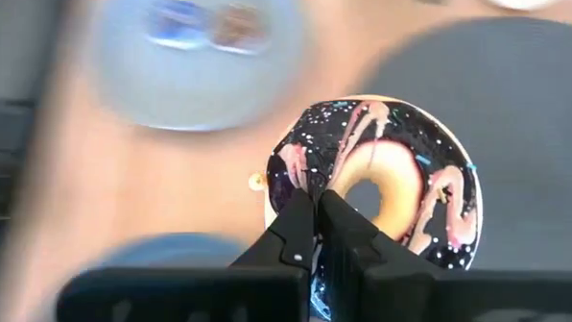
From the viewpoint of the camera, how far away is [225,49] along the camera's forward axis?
0.285m

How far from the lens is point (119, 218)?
23.7cm

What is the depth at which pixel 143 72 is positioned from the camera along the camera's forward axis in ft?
0.913

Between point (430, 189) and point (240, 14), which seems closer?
point (430, 189)

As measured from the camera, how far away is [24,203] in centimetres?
23.3

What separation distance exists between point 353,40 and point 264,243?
0.896ft

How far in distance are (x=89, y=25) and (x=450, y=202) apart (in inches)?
13.66

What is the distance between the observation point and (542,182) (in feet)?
0.811

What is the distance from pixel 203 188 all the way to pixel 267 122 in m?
0.076

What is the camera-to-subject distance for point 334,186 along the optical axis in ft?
0.354

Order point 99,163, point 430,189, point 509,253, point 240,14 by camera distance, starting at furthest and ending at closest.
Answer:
1. point 240,14
2. point 99,163
3. point 509,253
4. point 430,189

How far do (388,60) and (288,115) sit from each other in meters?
0.110

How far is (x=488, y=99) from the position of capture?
274mm

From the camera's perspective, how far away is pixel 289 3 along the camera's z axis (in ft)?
0.977

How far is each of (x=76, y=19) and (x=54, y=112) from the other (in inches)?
4.05

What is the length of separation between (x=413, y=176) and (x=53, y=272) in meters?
0.254

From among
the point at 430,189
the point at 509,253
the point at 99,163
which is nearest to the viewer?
the point at 430,189

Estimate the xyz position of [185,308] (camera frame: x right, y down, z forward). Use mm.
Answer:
(-11, 16, 35)

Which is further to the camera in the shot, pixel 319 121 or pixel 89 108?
pixel 89 108

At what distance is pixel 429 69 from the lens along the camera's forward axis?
284mm

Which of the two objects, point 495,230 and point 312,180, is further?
point 495,230

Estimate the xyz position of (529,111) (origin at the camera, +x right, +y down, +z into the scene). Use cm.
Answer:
(21.4, -4.4, 27.0)

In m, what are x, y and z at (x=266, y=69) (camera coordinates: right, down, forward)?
(-0.018, -0.082, 0.279)
